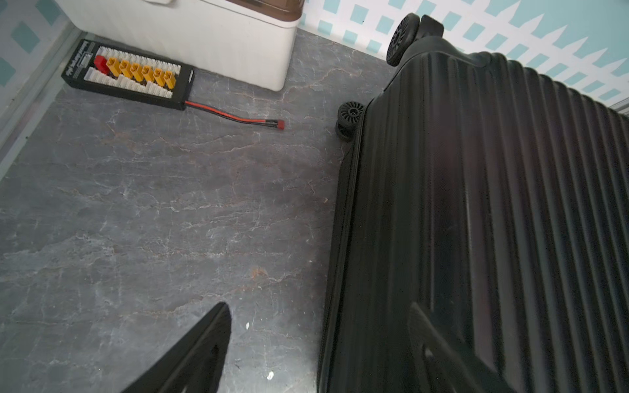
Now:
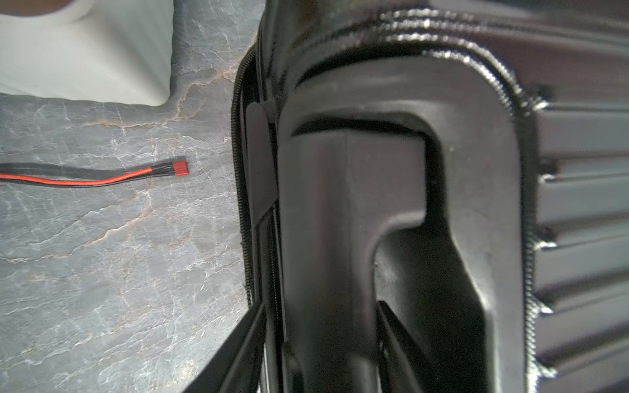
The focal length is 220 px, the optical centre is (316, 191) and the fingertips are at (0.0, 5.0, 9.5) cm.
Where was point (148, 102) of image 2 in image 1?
[273, 87]
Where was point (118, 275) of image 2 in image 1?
[233, 174]
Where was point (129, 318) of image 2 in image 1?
[233, 201]
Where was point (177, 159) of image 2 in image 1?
[279, 120]
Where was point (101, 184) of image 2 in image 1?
[240, 120]
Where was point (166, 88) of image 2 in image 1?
[284, 82]
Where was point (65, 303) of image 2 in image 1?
[201, 180]
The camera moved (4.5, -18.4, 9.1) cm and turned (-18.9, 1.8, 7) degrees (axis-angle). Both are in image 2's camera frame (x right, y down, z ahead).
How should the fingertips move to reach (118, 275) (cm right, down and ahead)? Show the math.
In image 1: (233, 174)
Lens distortion: small
Without the rotation = (233, 174) rotated by (18.9, -1.8, -7) degrees = (212, 108)
Shift in y = 108 - 275 = -167 px
Pixels from centre = 108 - 191 = -83 px
Depth = (focal length * move down - pixels from centre * move ahead) / shift = (220 * (-18.4) - (-83) * 9.1) / (-167) = (-4048 - (-755.3)) / (-167) = -3292.7 / (-167) = 19.7 cm
Right of the camera: about -17.8 cm
Down from the camera: about 7.1 cm
Offset = (right, down, depth) - fingertips = (-17.8, 7.1, 19.7) - (0.0, 5.0, 9.5) = (-17.8, 2.1, 10.2) cm
Between the fingers? no
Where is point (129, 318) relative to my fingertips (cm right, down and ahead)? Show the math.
In image 1: (233, 201)
Lens distortion: small
Without the rotation = (233, 201) rotated by (18.9, -1.8, -7) degrees = (219, 138)
Shift in y = 138 - 318 = -180 px
Pixels from centre = 138 - 191 = -53 px
Depth = (focal length * move down - pixels from centre * move ahead) / shift = (220 * (-18.4) - (-53) * 9.1) / (-180) = (-4048 - (-482.3)) / (-180) = -3565.7 / (-180) = 19.8 cm
Right of the camera: about -16.9 cm
Down from the camera: about 10.8 cm
Offset = (right, down, depth) - fingertips = (-16.9, 10.8, 19.8) - (0.0, 5.0, 9.5) = (-16.9, 5.8, 10.3) cm
Between the fingers? no
